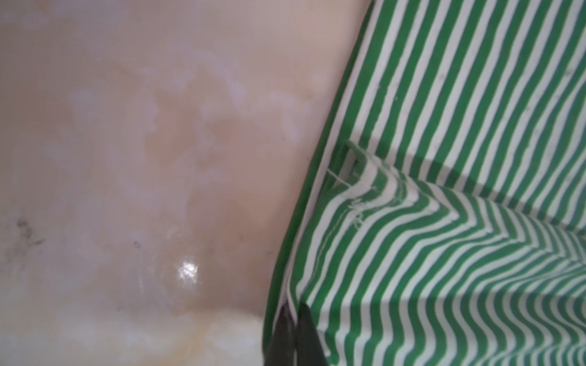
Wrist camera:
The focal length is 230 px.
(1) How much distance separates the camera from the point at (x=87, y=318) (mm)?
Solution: 92mm.
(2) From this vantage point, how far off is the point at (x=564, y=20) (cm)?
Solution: 9.4cm.
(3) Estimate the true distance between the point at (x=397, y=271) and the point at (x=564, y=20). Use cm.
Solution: 11.8cm.
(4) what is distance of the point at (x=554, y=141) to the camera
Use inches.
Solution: 4.0in.
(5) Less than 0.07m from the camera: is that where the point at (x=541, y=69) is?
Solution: Nope.
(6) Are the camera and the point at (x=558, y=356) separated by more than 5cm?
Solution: Yep.
